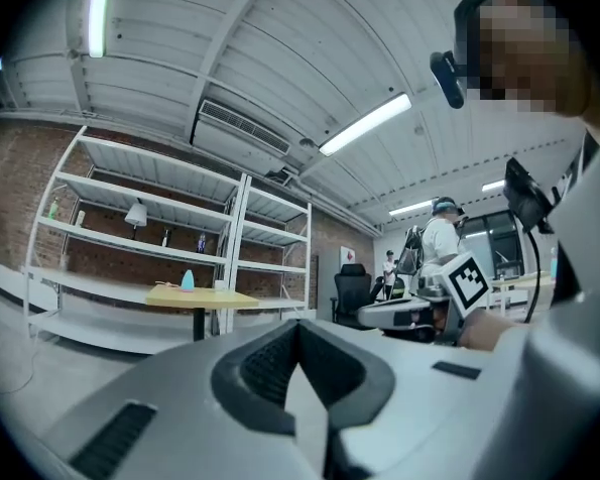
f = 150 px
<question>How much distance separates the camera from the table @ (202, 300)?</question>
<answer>~2.1 ft</answer>
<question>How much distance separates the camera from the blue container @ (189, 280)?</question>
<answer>~2.7 ft</answer>
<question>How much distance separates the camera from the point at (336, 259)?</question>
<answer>~8.7 ft</answer>
